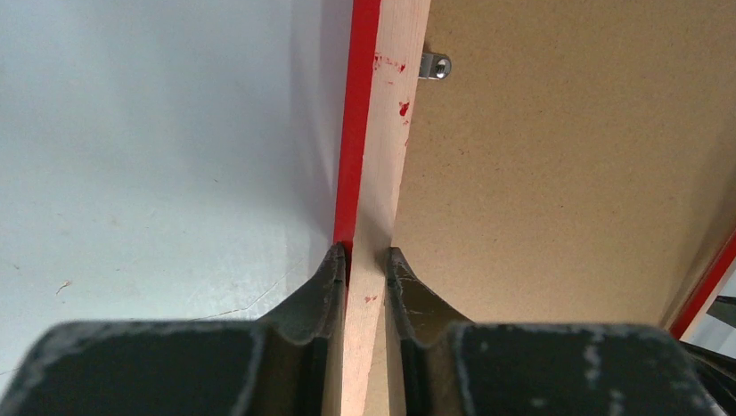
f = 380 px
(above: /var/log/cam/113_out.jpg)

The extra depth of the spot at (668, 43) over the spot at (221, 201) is 4 cm.
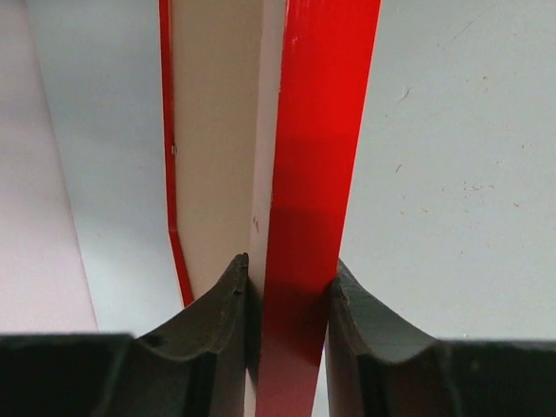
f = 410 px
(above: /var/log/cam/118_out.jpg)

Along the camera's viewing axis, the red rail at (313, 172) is 10 cm out.
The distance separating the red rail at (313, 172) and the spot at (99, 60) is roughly 43 cm.
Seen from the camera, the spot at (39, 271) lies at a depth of 57 cm.
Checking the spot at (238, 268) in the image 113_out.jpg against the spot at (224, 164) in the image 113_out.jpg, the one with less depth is the spot at (224, 164) in the image 113_out.jpg.
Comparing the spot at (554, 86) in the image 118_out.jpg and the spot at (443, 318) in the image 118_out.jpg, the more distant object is the spot at (443, 318) in the image 118_out.jpg.
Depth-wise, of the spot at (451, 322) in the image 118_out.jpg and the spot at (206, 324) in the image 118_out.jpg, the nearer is the spot at (206, 324) in the image 118_out.jpg.
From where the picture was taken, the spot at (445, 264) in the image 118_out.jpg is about 31 cm away.
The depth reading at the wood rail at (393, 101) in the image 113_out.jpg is 12 cm.
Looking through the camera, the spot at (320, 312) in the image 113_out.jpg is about 8 cm away.
